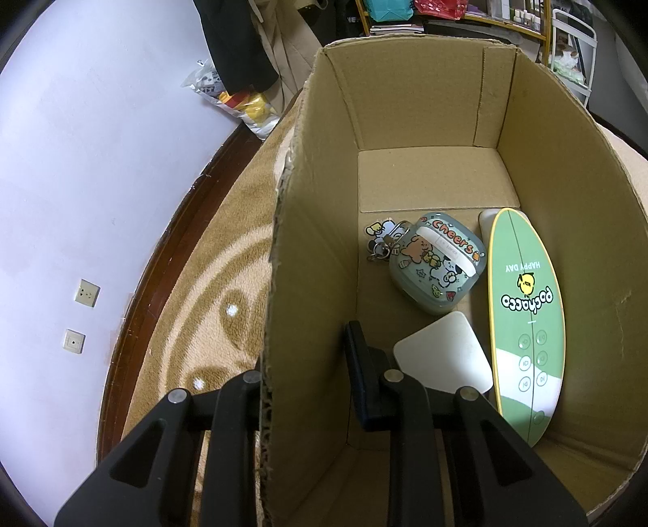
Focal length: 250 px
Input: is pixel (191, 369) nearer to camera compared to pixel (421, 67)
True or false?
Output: false
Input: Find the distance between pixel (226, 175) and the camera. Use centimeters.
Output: 101.4cm
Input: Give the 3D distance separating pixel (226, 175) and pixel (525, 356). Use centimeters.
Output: 115.2cm
